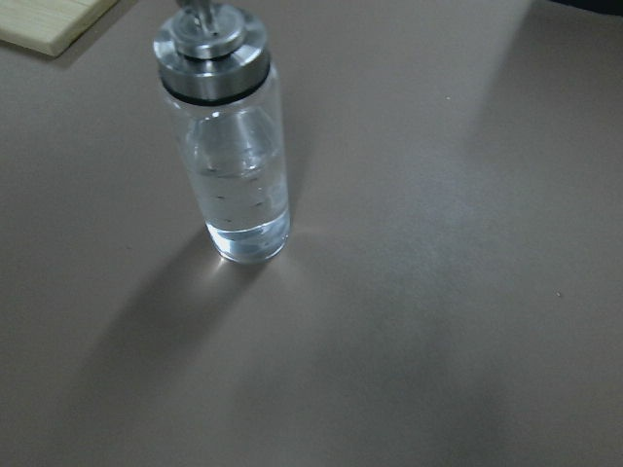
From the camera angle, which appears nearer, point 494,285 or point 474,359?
point 474,359

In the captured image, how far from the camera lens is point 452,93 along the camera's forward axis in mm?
410

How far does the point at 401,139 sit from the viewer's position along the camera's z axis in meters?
0.384

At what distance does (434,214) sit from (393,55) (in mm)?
183

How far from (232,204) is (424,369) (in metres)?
0.160

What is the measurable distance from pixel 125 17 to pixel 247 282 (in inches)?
13.29

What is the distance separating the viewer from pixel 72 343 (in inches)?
11.71

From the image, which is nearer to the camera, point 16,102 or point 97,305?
point 97,305

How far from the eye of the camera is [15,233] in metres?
0.341

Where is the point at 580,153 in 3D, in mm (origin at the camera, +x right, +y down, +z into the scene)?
(223, -66, 374)

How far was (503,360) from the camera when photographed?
290mm

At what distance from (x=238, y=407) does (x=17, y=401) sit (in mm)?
139

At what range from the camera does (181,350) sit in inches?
11.60

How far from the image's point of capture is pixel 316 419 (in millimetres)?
273

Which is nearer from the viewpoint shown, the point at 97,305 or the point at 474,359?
the point at 474,359

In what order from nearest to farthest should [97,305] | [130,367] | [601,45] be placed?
1. [130,367]
2. [97,305]
3. [601,45]

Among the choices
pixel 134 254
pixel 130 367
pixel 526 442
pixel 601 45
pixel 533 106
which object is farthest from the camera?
pixel 601 45

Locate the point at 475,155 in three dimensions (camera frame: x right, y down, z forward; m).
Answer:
(0.135, -0.064, 0.374)

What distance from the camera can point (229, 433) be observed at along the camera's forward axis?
0.884ft

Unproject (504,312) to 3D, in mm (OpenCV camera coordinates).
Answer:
(130, 55, 306)

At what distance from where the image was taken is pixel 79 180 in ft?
1.199

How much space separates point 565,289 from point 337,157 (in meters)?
0.196

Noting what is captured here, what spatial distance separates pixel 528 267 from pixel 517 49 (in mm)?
241
